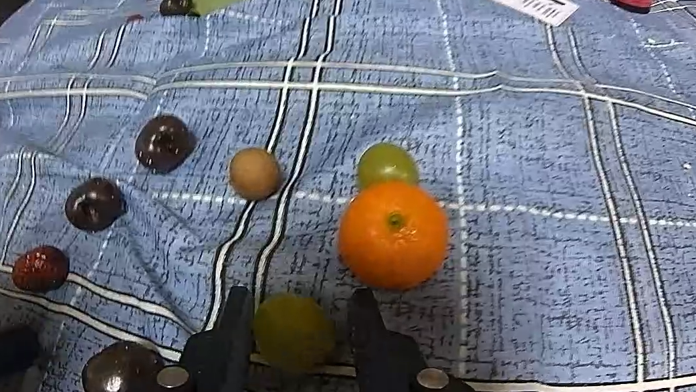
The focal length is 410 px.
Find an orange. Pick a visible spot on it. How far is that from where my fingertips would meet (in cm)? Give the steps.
Where the fingertips would meet: pixel (299, 305), depth ≈ 12.9 cm
Orange: pixel (394, 236), depth ≈ 11.9 cm
Ahead = object depth - fingertip depth = 11.9 - 12.9 = -1.0 cm
Right of the fingertips ≈ 2.8 cm
Down from the fingertips ≈ -2.3 cm
Total distance = sqrt(ahead^2 + right^2 + down^2) = sqrt((-1.0)^2 + 2.8^2 + (-2.3)^2) = 3.8 cm
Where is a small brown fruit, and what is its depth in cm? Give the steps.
Location: (255, 172)
Edge pixels: (227, 174), (282, 174)
Size in the image = 282 - 227 = 55 px
Actual size ≈ 2.2 cm
Depth = focal length * actual size / size in the image = 410 * 2.2 / 55 = 16.4 cm
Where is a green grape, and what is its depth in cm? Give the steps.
Location: (387, 164)
Edge pixels: (356, 168), (414, 161)
Size in the image = sqrt((414 - 356)^2 + (168 - 161)^2) = 58 px
Actual size ≈ 2.2 cm
Depth = focal length * actual size / size in the image = 410 * 2.2 / 58 = 15.6 cm
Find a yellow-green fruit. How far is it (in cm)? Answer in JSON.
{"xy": [293, 340], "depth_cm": 11.7}
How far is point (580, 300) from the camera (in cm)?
11.7
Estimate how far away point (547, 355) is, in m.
0.11
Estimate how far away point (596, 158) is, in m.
0.15
